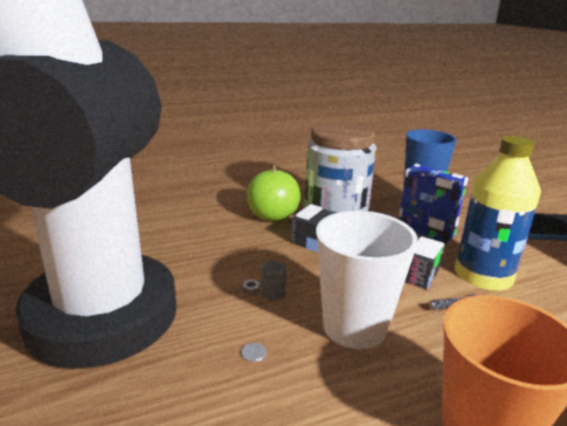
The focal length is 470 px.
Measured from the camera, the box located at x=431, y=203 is 58.3 cm away.
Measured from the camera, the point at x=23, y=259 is 53.2 cm away.
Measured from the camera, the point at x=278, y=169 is 80.8 cm away.
